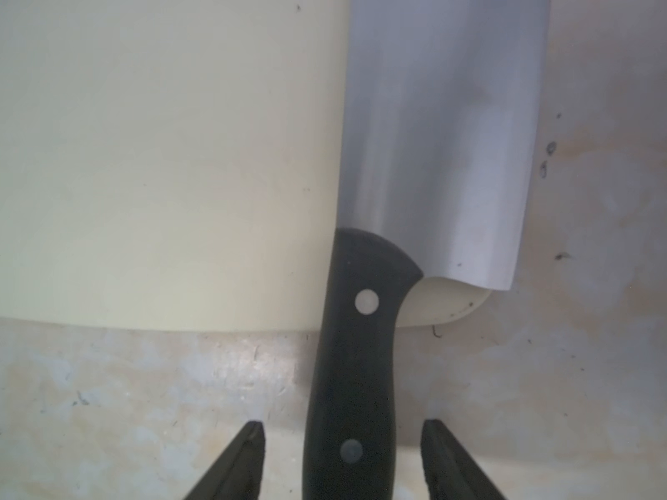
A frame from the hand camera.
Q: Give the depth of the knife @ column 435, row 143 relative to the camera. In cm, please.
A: It's 9.2 cm away.
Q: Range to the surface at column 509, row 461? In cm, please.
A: Roughly 10.7 cm from the viewpoint.
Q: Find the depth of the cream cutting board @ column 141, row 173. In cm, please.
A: Around 11.5 cm.
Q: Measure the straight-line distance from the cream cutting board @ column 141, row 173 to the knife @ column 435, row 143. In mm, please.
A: It comes to 112 mm.
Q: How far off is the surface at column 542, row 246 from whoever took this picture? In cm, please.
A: Looks like 9.9 cm.
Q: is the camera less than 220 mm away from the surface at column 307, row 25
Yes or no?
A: yes
